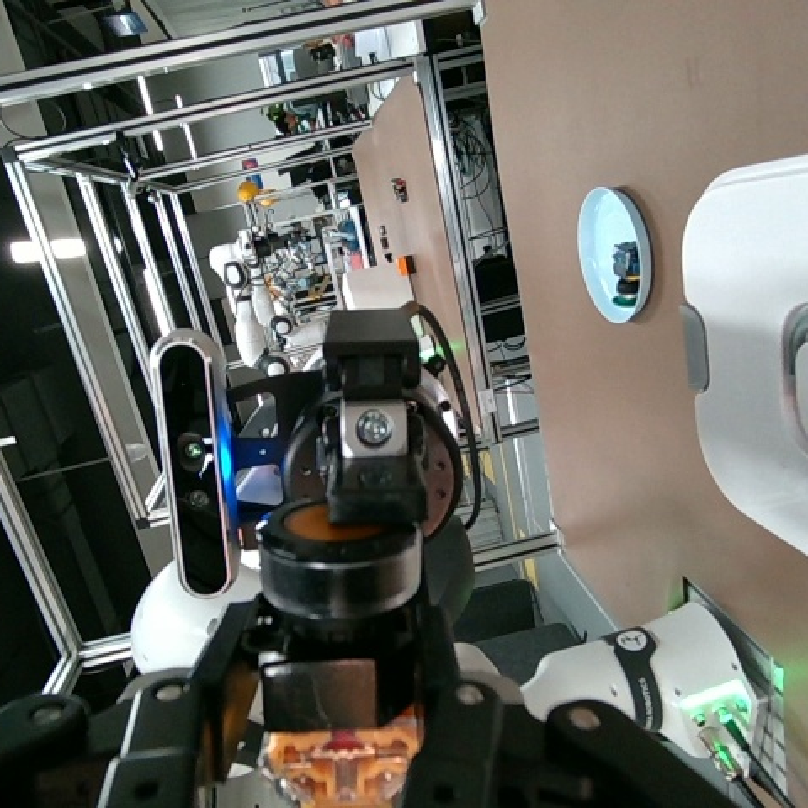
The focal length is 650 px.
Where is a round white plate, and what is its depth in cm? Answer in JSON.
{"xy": [611, 219], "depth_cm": 86.6}
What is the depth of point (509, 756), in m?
0.106
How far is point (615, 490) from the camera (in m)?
1.114
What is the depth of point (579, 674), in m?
0.818
